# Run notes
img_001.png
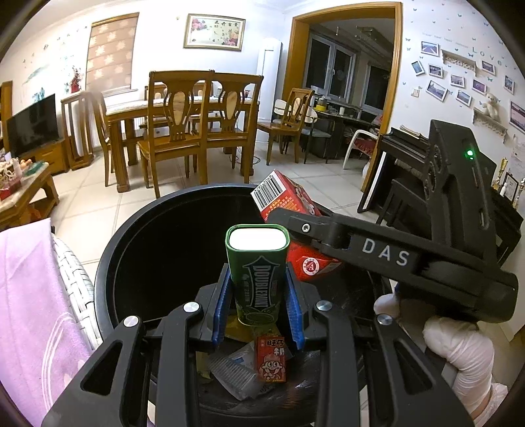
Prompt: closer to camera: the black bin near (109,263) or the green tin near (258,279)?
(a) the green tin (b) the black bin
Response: a

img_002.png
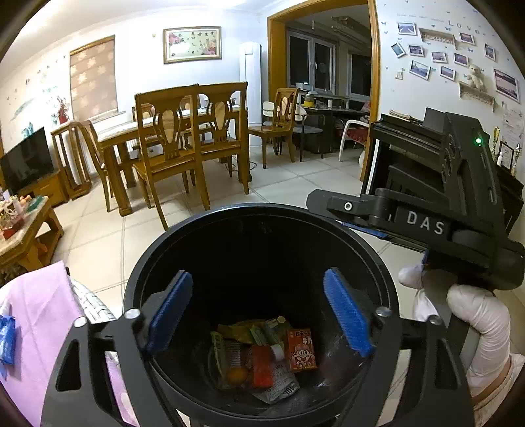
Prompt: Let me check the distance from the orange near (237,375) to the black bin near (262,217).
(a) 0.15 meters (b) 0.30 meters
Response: b

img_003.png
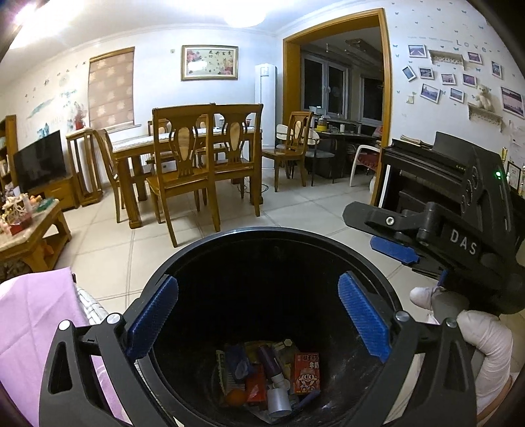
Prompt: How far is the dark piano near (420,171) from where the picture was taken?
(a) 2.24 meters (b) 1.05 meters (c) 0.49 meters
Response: b

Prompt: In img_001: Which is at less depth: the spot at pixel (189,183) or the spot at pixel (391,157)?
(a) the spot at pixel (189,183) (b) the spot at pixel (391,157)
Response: b

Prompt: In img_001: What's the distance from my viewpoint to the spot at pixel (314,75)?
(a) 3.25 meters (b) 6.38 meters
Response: a

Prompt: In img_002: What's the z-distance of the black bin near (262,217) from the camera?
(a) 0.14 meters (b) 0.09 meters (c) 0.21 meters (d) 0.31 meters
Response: d

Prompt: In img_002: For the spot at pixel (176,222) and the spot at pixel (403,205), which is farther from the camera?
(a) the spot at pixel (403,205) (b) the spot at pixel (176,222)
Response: b

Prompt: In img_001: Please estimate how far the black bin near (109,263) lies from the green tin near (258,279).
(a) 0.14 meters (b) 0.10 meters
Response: a

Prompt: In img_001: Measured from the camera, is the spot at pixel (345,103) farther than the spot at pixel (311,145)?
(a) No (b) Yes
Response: b

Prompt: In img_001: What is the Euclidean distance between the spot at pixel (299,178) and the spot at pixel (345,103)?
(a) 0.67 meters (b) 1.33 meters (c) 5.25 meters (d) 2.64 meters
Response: d

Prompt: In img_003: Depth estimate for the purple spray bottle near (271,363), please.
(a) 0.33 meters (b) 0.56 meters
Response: a

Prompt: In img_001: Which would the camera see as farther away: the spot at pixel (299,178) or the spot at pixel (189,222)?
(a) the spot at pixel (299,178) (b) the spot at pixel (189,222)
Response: a

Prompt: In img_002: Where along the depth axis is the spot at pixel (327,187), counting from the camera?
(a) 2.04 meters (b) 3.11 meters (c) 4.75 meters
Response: a

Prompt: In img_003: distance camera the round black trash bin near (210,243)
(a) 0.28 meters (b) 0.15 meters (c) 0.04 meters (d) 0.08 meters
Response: a

